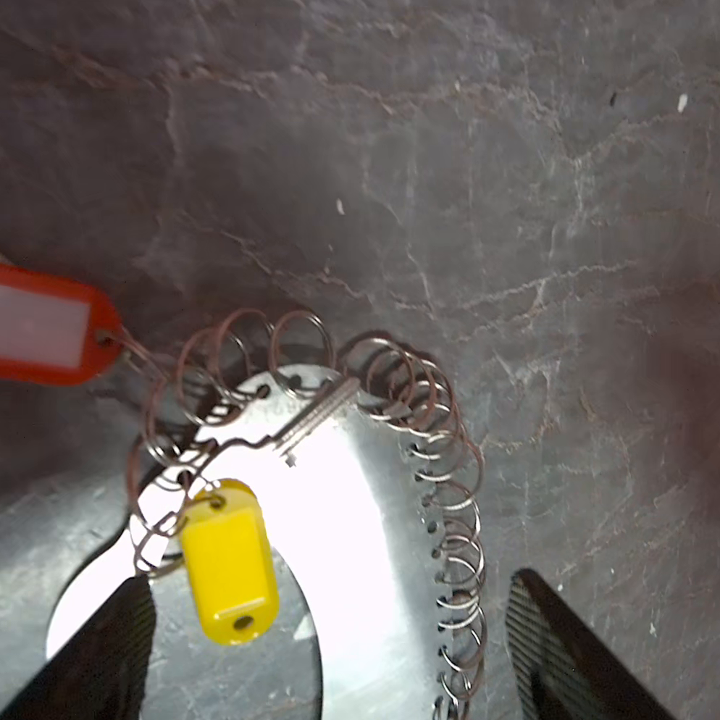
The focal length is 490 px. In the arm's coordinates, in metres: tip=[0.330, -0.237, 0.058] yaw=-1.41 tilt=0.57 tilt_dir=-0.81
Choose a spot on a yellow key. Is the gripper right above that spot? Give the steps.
Yellow key: at (227, 549)
Going straight down, the gripper lands at: (249, 501)
Error right in the picture: about -0.007 m
Error up in the picture: about -0.011 m
Picture right, in the arm's axes = (cos(yaw), sin(yaw)) = (cos(-1.41), sin(-1.41)) = (0.160, -0.987)
Picture up, in the arm's axes = (-sin(yaw), cos(yaw)) = (0.987, 0.160)
Move = error right * picture right + error up * picture up = -0.007 * (0.160, -0.987) + (-0.011) * (0.987, 0.160) = (-0.012, 0.005) m
Target = tip + move = (0.330, -0.237) + (-0.012, 0.005) = (0.318, -0.232) m
Length of the move = sqrt((-0.012)^2 + 0.005^2) = 0.013 m
Lined up (within 0.02 m)? 0.013 < 0.02, so yes
